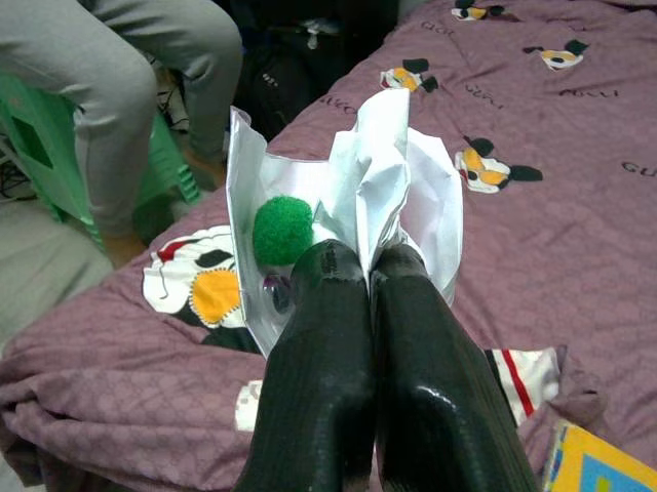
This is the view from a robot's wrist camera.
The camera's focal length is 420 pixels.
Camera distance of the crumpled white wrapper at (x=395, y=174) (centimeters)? about 8.6 centimeters
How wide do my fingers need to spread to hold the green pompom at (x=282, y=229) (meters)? about 0.015 meters
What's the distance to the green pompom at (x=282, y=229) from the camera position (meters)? about 0.105 meters
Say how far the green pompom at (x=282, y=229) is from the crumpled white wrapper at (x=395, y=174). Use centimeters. about 3.3 centimeters
